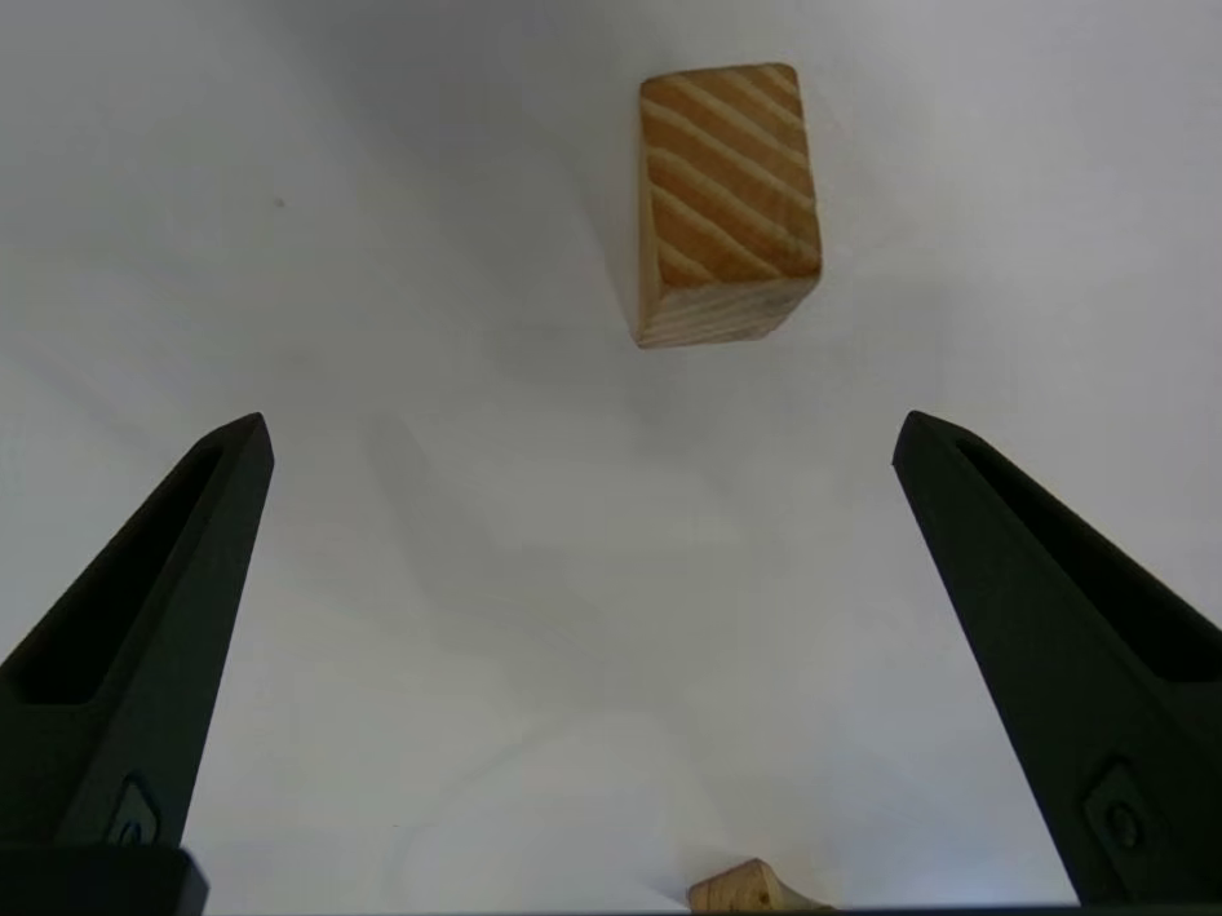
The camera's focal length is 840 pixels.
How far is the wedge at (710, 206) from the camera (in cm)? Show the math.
Actual size ≈ 2.7 cm
Edges: (637, 206), (817, 206)
Size in pixels = 817 - 637 = 180 px
Depth = focal length · actual size / size in pixels = 840 · 2.7 / 180 = 12.6 cm
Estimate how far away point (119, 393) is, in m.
0.160
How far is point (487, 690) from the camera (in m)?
0.220
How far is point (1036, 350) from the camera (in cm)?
16.5
